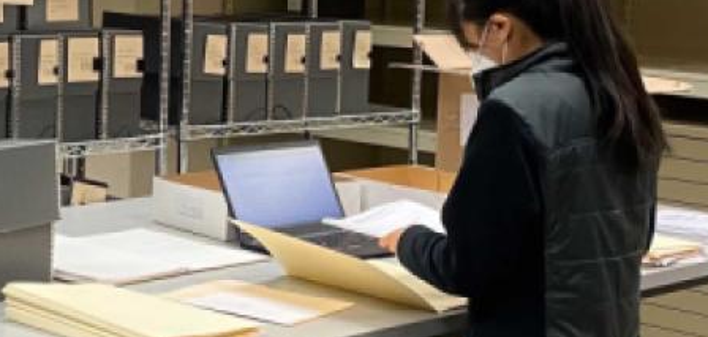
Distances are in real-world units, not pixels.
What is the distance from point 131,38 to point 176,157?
0.74 metres

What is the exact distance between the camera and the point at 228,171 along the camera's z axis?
2.49 m

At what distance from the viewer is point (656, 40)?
17.2 feet

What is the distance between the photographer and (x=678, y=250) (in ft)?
8.42

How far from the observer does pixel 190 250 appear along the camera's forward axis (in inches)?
96.6

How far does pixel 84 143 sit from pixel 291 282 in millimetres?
1587

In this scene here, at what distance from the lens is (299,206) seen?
2.58 metres

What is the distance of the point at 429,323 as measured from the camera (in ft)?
6.86

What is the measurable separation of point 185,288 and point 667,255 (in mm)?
893

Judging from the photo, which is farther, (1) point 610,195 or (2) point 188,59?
(2) point 188,59

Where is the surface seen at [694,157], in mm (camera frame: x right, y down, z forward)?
(1019, -33, 4240)

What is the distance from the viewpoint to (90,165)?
4.61 metres

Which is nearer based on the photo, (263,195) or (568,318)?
(568,318)

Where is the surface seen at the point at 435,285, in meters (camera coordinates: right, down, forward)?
(0.12, 0.17, 2.03)

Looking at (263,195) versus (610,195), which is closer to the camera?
(610,195)

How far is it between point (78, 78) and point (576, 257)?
6.68 ft

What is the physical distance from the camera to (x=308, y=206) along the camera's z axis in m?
2.60

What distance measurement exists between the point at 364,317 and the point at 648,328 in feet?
8.03

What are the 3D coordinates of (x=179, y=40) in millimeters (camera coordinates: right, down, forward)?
(-498, -365, 3995)

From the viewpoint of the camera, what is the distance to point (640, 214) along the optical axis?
208cm

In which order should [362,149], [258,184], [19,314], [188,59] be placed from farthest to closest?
[362,149] → [188,59] → [258,184] → [19,314]

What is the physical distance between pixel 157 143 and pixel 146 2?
931 mm

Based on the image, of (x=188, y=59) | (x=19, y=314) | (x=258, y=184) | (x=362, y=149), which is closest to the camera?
(x=19, y=314)
